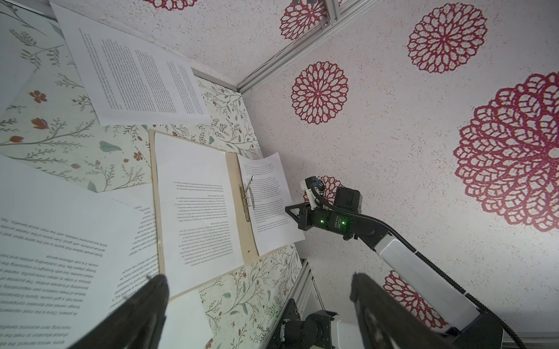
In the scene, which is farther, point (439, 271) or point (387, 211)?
point (387, 211)

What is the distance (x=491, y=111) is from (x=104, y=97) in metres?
0.921

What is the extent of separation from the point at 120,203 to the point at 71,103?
16.3cm

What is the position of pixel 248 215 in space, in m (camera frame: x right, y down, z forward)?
(-0.047, 0.117, 0.576)

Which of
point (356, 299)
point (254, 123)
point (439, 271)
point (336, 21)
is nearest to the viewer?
point (356, 299)

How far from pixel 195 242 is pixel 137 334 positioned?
359 mm

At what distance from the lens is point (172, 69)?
1.688 ft

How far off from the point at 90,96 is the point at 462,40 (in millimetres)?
891

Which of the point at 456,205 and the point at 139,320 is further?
the point at 456,205

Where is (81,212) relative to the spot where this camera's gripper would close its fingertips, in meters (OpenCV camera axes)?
(-0.252, 0.001, 0.178)

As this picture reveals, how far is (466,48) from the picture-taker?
1.755 ft

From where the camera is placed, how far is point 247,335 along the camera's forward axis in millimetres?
442

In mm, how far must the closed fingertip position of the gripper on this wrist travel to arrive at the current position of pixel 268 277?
529

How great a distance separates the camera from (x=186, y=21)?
47.8 cm

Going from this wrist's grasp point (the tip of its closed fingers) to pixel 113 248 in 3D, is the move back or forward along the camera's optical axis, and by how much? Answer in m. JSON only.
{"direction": "forward", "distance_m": 0.194}

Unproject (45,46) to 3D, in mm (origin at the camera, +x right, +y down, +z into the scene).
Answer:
(-335, -183, 299)

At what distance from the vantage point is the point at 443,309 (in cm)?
37.3

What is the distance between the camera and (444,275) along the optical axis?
392 mm

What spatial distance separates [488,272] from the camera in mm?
579

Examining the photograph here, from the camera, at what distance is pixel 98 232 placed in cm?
28.0

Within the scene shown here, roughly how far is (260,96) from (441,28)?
0.598 meters

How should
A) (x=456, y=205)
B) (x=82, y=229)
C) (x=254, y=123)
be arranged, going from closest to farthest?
1. (x=82, y=229)
2. (x=456, y=205)
3. (x=254, y=123)

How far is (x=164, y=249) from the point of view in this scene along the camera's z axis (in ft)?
1.141

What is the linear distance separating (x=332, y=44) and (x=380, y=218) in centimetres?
59.9

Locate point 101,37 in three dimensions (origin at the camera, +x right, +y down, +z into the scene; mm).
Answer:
(-315, -247, 380)

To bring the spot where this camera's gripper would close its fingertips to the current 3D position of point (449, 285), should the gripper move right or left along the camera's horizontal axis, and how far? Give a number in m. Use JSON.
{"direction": "right", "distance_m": 0.364}
